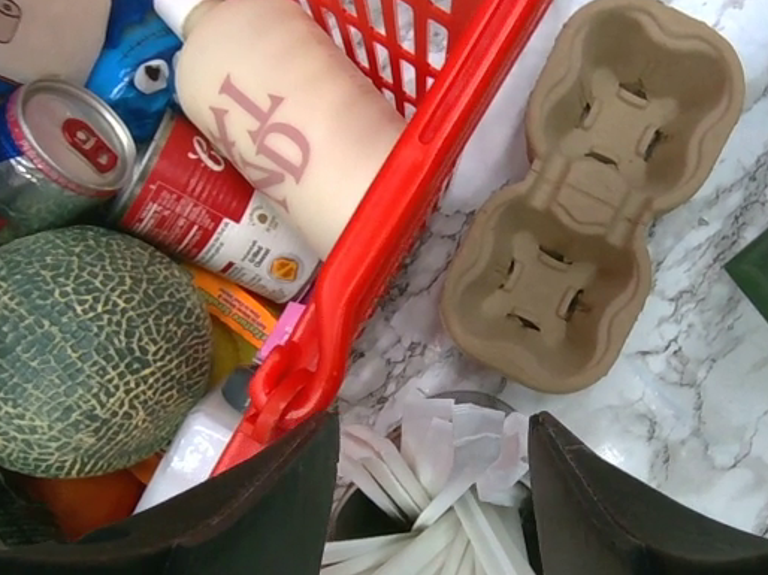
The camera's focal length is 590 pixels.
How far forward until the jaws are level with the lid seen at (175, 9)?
8.5 in
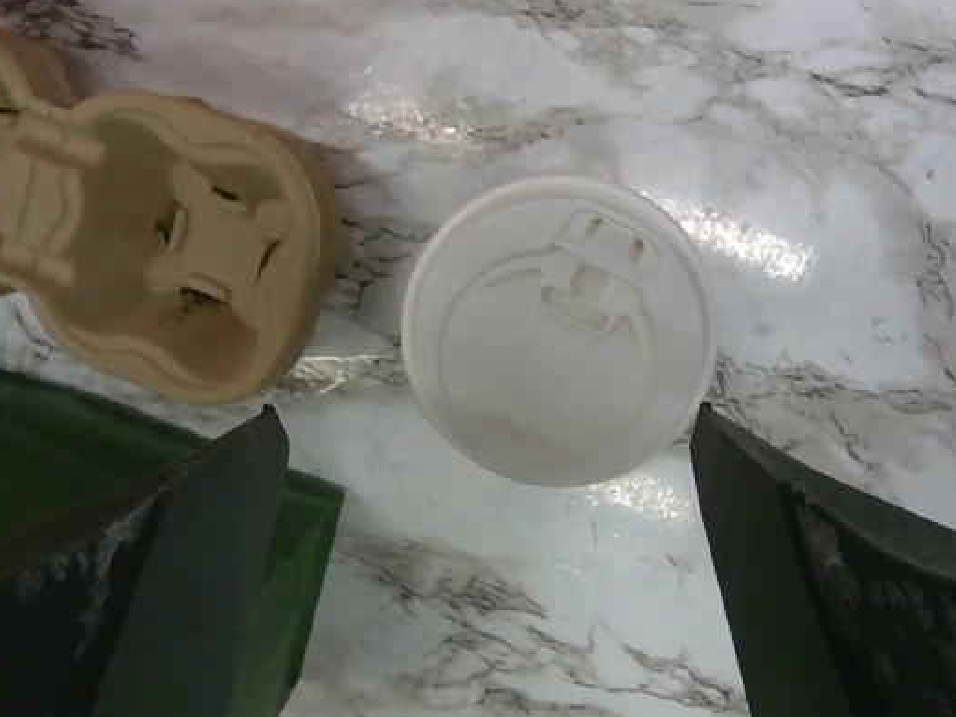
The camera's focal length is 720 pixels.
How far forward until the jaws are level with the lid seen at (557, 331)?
1.7 in
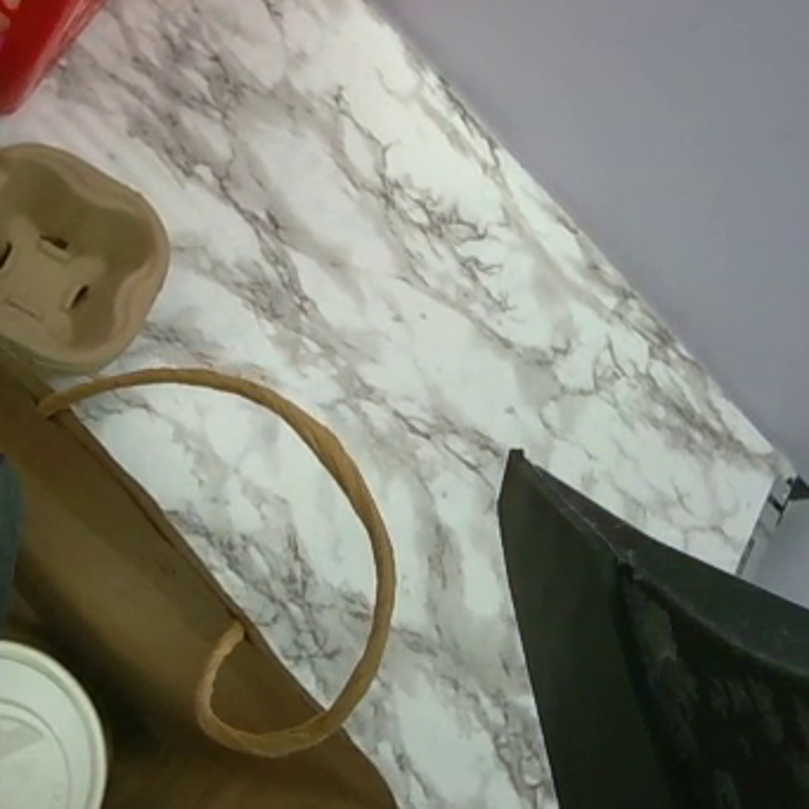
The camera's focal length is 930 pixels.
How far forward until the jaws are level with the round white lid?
0.4 in
